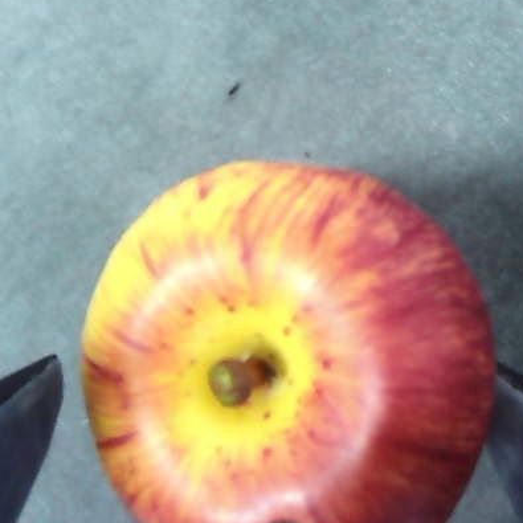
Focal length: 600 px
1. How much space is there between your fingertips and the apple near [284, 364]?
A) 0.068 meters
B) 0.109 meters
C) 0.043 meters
C
